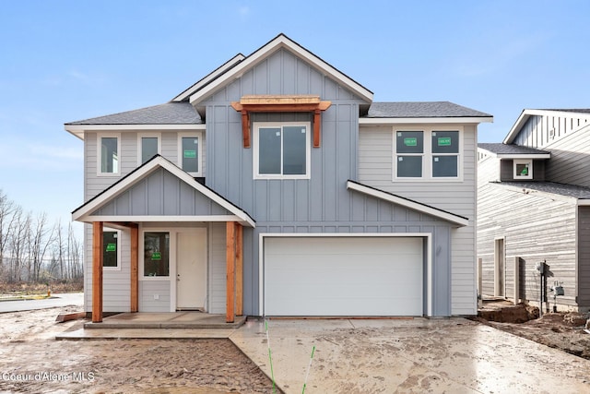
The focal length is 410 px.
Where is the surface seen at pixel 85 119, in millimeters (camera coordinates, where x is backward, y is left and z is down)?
(-11148, 5692, -2102)

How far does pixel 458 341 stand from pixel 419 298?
268cm

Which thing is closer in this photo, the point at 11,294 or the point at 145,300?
the point at 145,300

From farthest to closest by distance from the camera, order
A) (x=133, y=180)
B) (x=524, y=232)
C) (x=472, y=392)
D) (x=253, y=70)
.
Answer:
(x=524, y=232), (x=253, y=70), (x=133, y=180), (x=472, y=392)

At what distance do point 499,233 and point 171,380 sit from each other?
14.9 meters

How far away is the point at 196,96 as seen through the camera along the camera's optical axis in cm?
1053

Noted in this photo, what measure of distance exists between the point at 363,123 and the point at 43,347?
8.68 metres

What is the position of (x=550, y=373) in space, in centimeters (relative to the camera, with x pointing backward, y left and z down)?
(-604, -376, 259)

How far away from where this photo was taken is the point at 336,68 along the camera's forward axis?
10477 mm

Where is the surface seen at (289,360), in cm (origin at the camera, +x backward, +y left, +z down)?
(-664, 10, 264)

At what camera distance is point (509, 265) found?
15.7m

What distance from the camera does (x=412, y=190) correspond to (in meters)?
10.9

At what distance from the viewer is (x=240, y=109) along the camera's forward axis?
10.3m

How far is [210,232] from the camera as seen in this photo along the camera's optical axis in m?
10.8

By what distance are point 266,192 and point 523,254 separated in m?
10.2

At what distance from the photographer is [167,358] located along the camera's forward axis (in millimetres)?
6957

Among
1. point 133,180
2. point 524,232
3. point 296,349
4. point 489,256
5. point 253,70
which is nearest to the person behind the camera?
point 296,349

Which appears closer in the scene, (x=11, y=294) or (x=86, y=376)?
(x=86, y=376)

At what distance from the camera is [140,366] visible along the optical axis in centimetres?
655

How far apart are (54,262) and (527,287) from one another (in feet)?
106

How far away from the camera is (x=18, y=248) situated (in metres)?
29.6

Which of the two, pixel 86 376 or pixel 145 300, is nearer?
pixel 86 376

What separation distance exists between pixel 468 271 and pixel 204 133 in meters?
7.88
